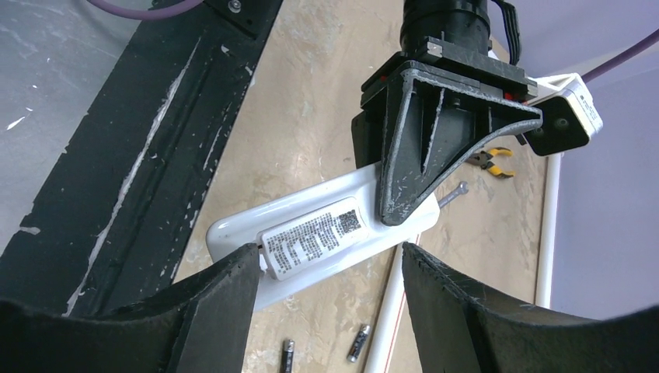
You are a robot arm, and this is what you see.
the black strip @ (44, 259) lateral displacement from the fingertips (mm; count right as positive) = -205
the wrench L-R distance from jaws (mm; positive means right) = +205
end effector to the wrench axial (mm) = 291
